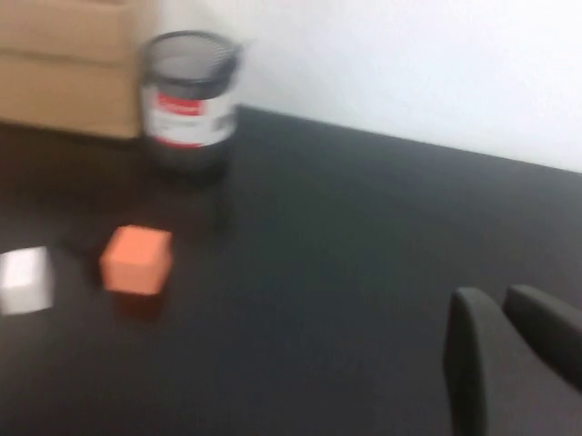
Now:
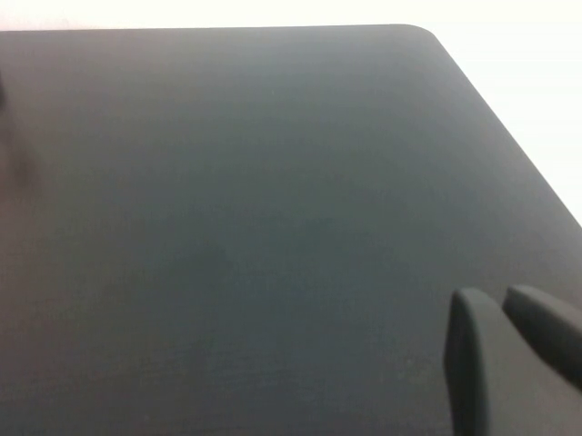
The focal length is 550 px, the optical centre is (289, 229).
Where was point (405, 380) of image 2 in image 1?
out of view
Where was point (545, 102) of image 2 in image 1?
out of view
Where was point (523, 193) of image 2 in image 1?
out of view
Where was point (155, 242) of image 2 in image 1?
[297, 402]
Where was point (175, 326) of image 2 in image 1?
out of view
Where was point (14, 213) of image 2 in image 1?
[189, 346]
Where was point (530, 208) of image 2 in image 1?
out of view
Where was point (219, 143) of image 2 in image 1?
[361, 302]
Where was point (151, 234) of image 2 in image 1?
[294, 392]
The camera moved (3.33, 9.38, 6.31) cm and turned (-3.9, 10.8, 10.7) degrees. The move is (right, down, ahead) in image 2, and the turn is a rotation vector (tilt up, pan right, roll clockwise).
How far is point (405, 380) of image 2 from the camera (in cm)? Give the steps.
Same point in image 1: out of view, so can't triangulate
Depth by eye ≈ 28.0 cm
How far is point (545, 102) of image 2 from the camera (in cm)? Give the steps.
Same point in image 1: out of view, so can't triangulate
Depth by eye ≈ 53.6 cm
